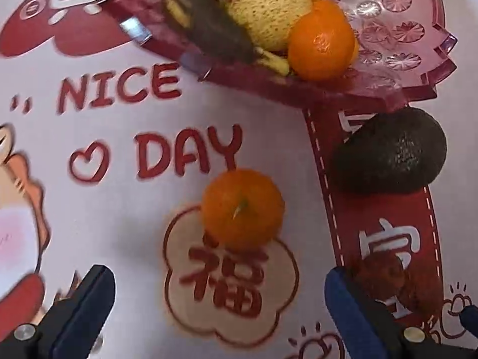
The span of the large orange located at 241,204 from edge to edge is 42 mm.
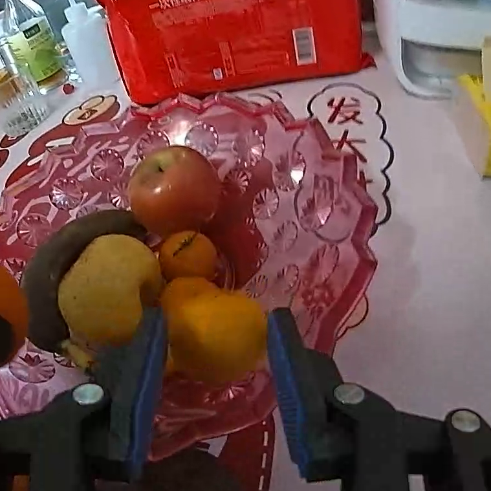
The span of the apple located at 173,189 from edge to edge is 65 mm.
